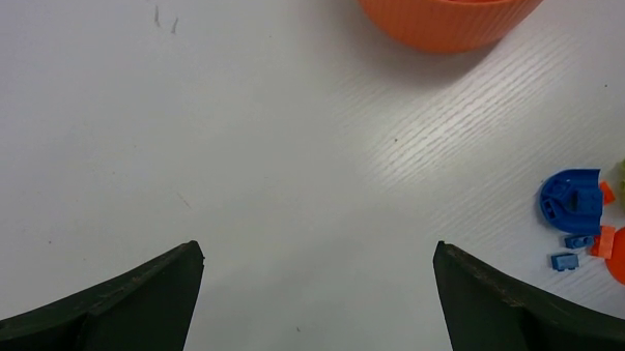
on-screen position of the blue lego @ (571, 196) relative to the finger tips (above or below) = above
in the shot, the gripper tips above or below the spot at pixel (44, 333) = above
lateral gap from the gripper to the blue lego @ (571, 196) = right by 7.0 in
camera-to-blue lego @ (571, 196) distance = 11.5 in
